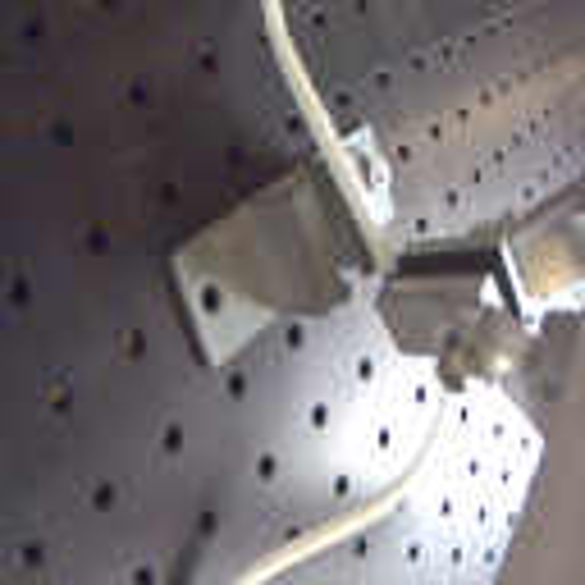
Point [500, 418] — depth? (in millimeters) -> Approximately 241 millimeters.
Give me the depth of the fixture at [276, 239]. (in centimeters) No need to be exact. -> Approximately 14 centimeters.
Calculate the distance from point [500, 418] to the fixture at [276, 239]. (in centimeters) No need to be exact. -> Approximately 17 centimeters.
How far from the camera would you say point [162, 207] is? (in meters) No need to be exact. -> Approximately 0.14 meters.
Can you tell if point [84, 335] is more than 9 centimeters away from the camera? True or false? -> True.
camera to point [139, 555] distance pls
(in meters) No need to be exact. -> Approximately 0.13 meters.
